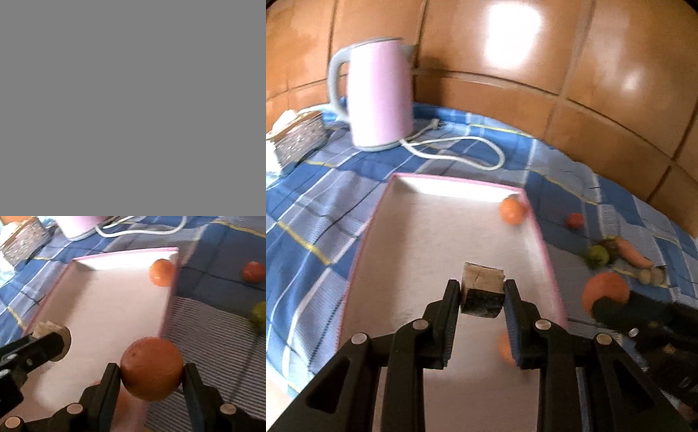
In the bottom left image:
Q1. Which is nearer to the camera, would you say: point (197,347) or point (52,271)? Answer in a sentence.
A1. Pretty sure it's point (197,347).

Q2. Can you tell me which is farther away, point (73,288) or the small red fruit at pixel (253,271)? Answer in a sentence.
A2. It's point (73,288).

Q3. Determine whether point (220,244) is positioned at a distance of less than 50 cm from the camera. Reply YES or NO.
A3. YES

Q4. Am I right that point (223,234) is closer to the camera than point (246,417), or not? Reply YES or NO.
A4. NO

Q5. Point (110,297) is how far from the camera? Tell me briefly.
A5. Depth: 29.0 cm.

